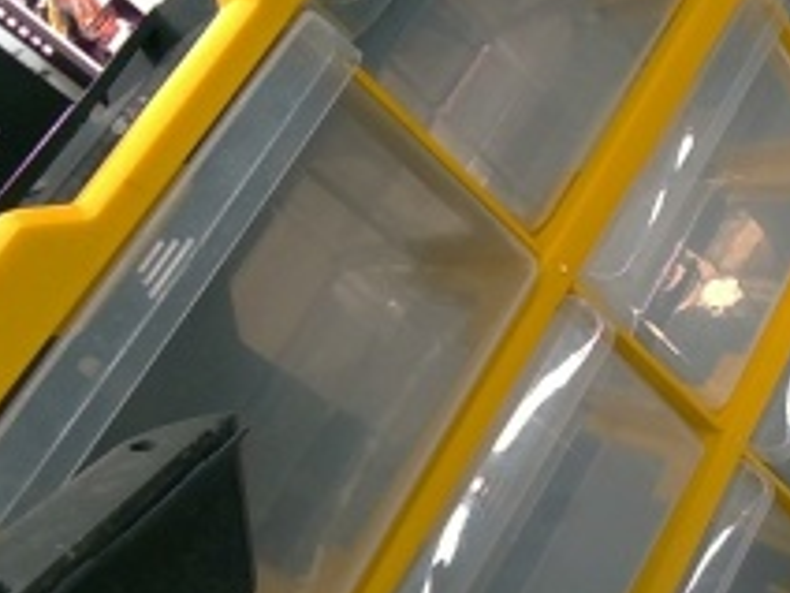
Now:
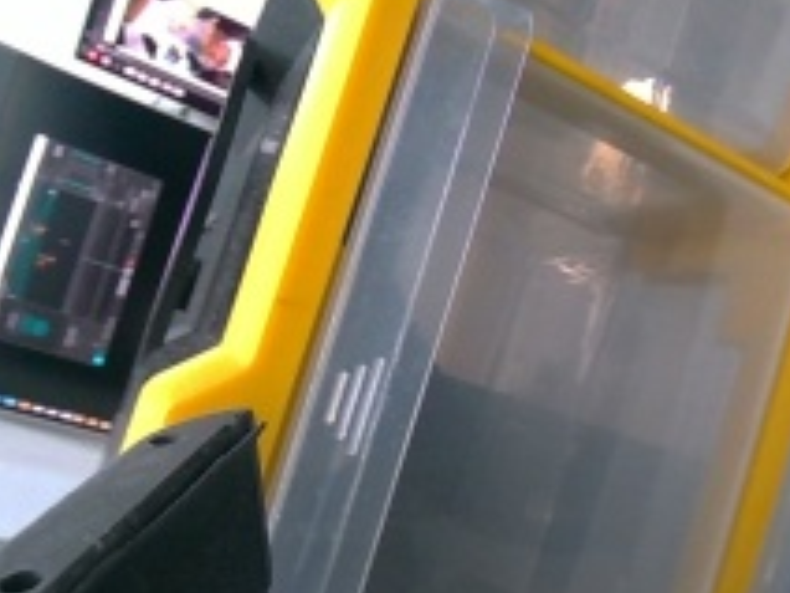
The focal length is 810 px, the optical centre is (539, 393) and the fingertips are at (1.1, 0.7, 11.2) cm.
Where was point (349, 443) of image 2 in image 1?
[150, 289]
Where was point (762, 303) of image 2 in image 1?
[489, 318]
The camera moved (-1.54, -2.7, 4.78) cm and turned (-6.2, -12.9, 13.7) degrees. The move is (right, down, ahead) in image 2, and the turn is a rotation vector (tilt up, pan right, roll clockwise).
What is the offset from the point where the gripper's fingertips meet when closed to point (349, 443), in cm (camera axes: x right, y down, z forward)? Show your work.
Match in image 1: (150, 289)
Lens distortion: small
With the camera's turn undone = (150, 289) rotated by (6.2, 12.9, -13.7) degrees = (328, 280)
Shift in y = 280 − 443 = -163 px
Pixels from centre = 280 − 393 = -113 px
Depth = (focal length × move down − pixels from centre × move ahead) ÷ shift = (810 × (-2.7) − (-113) × 4.78) ÷ (-163) = (-2187 − (-540.14)) ÷ (-163) = -1646.86 ÷ (-163) = 10.1 cm
Right of the camera = (x − centre x) × depth ÷ focal length = (349 − 539) × 10.1 ÷ 810 = -2.4 cm
Down from the camera = (y − centre y) × depth ÷ focal length = (443 − 393) × 10.1 ÷ 810 = 0.6 cm
Offset = (right, down, depth) − fingertips = (-2.4, 0.6, 10.1) − (1.1, 0.7, 11.2) = (-3.5, -0.1, -1.1) cm
Between the fingers? maybe
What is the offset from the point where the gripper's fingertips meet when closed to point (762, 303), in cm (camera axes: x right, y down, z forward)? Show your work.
Match in image 1: (489, 318)
Lens distortion: small
With the camera's turn undone = (489, 318) rotated by (6.2, 12.9, -13.7) degrees = (644, 220)
Shift in x = 644 − 762 = -118 px
Pixels from centre = 644 − 539 = 105 px
Depth = (focal length × move right − pixels from centre × move ahead) ÷ shift = (810 × (-1.54) − 105 × 4.78) ÷ (-118) = (-1247.4 − 501.9) ÷ (-118) = -1749.3 ÷ (-118) = 14.8 cm
Right of the camera = (x − centre x) × depth ÷ focal length = (762 − 539) × 14.8 ÷ 810 = 4.1 cm
Down from the camera = (y − centre y) × depth ÷ focal length = (303 − 393) × 14.8 ÷ 810 = -1.6 cm
Offset = (right, down, depth) − fingertips = (4.1, -1.6, 14.8) − (1.1, 0.7, 11.2) = (3.0, -2.3, 3.6) cm
Between the fingers? no
